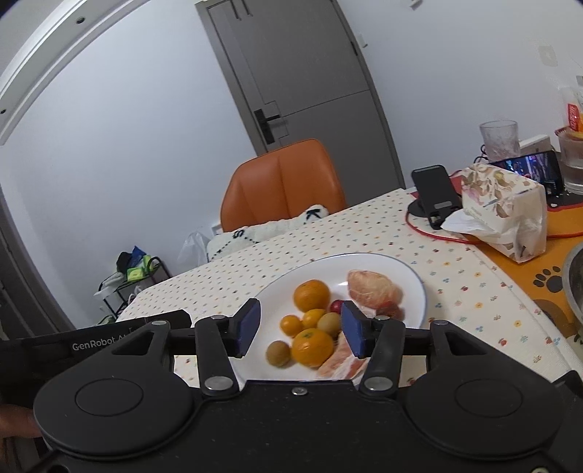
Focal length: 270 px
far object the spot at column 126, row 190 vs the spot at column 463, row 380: The spot at column 126, row 190.
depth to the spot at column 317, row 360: 0.23 m.
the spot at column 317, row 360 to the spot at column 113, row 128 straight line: 2.05 m.
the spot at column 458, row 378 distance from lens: 0.05 m.
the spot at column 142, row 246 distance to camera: 1.84 m.
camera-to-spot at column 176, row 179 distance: 1.68 m.
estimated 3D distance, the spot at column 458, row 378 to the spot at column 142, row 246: 2.17 m.
